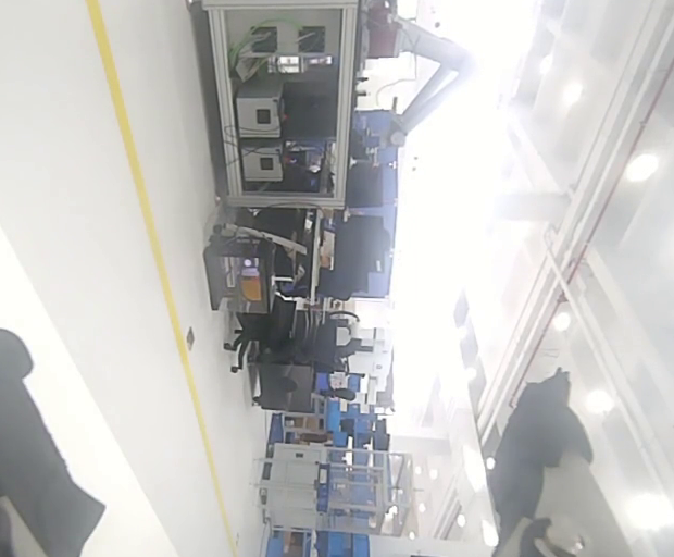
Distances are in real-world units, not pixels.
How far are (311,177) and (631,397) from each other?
190.25 inches

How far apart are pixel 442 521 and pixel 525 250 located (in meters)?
4.057

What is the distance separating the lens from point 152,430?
2224mm

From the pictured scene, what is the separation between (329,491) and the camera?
4.967 metres

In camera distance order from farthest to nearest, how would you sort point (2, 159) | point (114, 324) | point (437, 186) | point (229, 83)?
point (437, 186), point (229, 83), point (114, 324), point (2, 159)

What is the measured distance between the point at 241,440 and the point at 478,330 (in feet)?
15.437

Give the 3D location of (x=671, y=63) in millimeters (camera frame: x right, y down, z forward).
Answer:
(3625, -2240, 6382)

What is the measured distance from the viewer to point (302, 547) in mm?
5163

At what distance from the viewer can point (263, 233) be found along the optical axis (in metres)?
3.026

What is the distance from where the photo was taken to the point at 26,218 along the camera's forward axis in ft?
4.602

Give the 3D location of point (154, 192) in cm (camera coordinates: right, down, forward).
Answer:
(-87.0, -38.3, 230.7)

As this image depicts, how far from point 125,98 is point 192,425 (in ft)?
5.826

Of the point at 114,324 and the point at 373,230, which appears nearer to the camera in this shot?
the point at 114,324

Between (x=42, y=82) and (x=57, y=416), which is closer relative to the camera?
(x=57, y=416)

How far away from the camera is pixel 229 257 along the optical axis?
2.919 metres

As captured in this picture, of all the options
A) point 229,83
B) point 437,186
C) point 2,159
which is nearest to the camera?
point 2,159

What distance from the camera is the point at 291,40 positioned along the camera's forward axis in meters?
3.171

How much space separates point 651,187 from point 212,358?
5.695 meters

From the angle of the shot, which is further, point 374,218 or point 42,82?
point 374,218

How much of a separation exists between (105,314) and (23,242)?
513 millimetres

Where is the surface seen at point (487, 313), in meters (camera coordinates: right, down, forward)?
(2.212, 0.628, 7.633)

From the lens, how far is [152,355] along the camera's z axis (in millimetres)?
2247

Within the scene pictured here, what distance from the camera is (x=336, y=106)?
3146 millimetres
